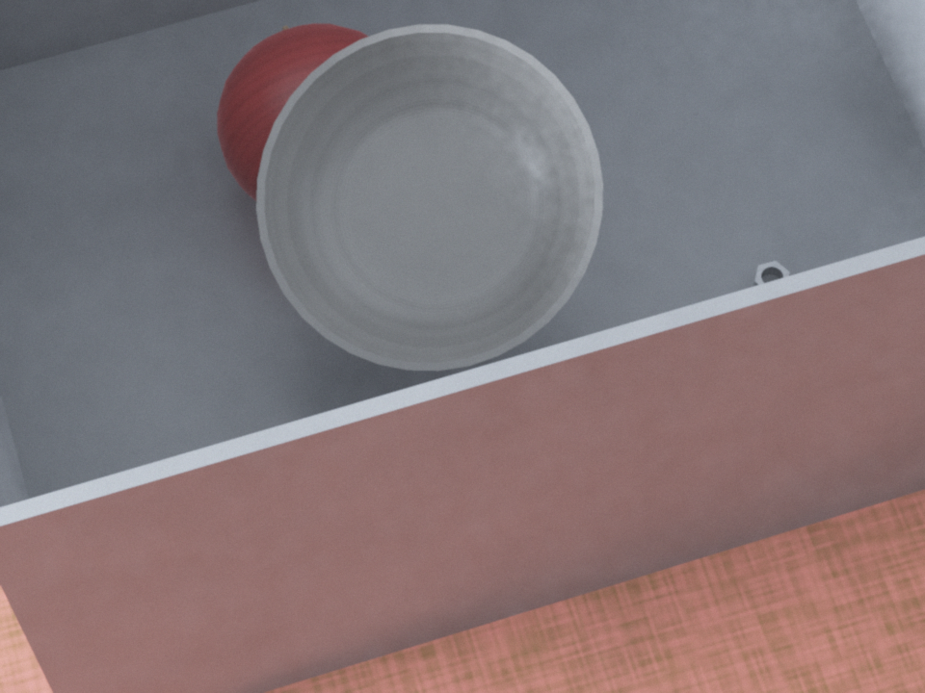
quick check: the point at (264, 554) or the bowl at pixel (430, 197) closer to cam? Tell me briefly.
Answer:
The point at (264, 554), I think.
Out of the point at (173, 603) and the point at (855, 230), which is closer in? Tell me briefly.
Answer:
The point at (173, 603) is closest.
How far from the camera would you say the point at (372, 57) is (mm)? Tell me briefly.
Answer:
Looks like 946 millimeters.
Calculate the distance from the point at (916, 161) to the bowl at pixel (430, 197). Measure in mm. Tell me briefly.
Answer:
approx 214 millimeters
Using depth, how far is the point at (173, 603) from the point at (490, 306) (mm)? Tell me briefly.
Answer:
Close to 186 millimeters.
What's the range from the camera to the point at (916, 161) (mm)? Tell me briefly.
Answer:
I'd say 1036 millimeters.
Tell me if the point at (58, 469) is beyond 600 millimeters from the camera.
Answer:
Yes
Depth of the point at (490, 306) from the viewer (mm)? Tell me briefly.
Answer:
Somewhere near 949 millimeters.
